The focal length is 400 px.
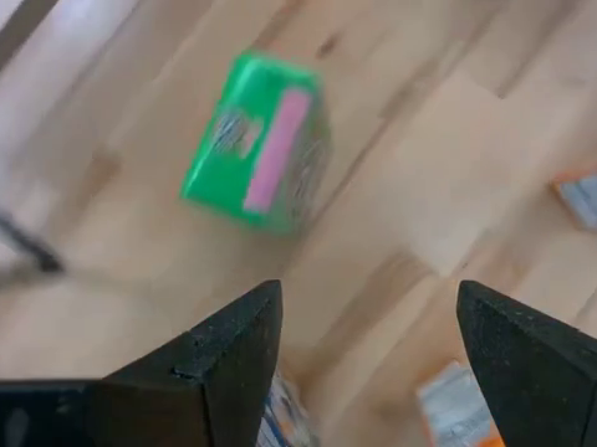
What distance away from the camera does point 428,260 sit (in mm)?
283

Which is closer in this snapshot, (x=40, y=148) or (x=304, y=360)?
(x=304, y=360)

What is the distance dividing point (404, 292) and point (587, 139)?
6.81 inches

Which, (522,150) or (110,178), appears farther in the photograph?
(110,178)

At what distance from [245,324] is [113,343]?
272 millimetres

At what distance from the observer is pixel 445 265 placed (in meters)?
0.281

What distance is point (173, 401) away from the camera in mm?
51

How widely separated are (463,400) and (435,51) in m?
0.239

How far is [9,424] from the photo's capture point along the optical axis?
0.039 m

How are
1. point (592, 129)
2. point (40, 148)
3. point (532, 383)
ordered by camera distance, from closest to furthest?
point (532, 383)
point (592, 129)
point (40, 148)

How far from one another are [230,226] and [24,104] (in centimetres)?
18.9

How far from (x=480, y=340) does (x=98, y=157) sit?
310 mm

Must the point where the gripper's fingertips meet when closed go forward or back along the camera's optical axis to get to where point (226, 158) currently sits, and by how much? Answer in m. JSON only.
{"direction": "forward", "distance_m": 0.069}

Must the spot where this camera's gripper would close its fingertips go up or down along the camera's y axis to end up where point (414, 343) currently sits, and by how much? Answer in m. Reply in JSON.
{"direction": "down", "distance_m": 0.066}

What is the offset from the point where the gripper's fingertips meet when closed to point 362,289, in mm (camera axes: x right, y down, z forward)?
(27, 28, 180)

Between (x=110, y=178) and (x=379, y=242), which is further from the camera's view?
(x=110, y=178)

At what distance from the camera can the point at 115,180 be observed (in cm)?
31.6

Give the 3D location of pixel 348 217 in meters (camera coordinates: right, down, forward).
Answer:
(0.037, -0.004, 0.292)

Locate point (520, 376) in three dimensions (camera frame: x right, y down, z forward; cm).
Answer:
(4.2, 2.9, 7.3)

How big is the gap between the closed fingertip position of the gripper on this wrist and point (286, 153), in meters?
0.088

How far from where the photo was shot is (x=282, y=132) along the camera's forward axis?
6.90 inches

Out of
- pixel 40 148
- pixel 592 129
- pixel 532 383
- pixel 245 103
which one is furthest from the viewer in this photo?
pixel 40 148

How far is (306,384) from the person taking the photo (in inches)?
11.40

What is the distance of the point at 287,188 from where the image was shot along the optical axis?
19.3 centimetres

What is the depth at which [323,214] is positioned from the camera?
11.60 inches

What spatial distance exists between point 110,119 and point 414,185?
0.235 meters

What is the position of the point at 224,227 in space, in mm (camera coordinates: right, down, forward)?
(-54, 3, 303)
